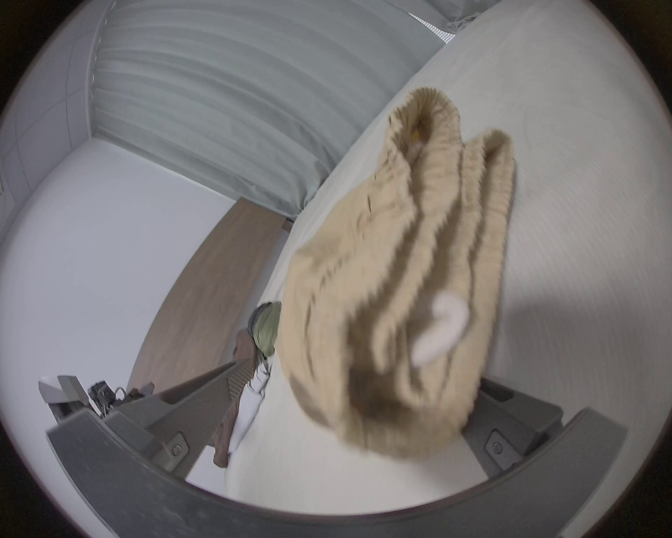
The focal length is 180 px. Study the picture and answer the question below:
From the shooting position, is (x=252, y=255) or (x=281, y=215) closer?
(x=252, y=255)

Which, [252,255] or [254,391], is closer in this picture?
[254,391]

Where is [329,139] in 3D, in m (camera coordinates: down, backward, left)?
(-0.718, -0.869, 0.030)

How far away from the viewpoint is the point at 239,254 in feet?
3.377

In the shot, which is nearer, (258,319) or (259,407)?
(259,407)

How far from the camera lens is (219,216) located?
1.131 meters

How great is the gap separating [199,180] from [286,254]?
3.368 ft

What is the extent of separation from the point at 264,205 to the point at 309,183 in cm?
39.6

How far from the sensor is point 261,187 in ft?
3.808

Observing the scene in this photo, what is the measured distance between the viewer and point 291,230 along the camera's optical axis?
4.140 feet

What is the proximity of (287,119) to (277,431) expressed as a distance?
1.246 meters

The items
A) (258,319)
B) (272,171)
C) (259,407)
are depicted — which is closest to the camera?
(259,407)

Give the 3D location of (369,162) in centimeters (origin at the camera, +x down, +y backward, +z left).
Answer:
(-24.1, -36.7, -7.8)

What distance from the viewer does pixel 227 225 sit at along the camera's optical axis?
3.503ft

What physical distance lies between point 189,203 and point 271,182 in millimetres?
629

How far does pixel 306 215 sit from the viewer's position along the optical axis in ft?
3.080

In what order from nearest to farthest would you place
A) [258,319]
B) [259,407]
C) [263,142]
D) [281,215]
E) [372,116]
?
[259,407] → [258,319] → [372,116] → [263,142] → [281,215]

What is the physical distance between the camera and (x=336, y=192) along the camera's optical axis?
1.708 ft

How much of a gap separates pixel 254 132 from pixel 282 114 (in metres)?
0.198

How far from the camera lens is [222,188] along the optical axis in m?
1.140

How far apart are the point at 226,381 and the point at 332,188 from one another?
0.667 meters

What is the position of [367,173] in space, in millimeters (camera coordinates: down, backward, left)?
(-197, -342, -66)

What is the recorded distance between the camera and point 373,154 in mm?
375
